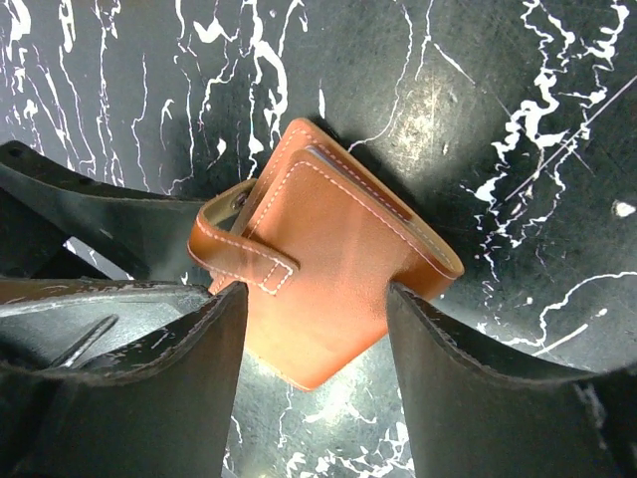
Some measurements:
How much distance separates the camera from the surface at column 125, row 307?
132 millimeters
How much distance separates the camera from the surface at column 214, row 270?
153 millimeters
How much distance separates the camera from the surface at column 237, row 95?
166 millimeters
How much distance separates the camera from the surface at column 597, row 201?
111 millimeters
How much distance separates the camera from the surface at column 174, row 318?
137 millimeters
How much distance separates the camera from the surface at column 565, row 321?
127 millimeters
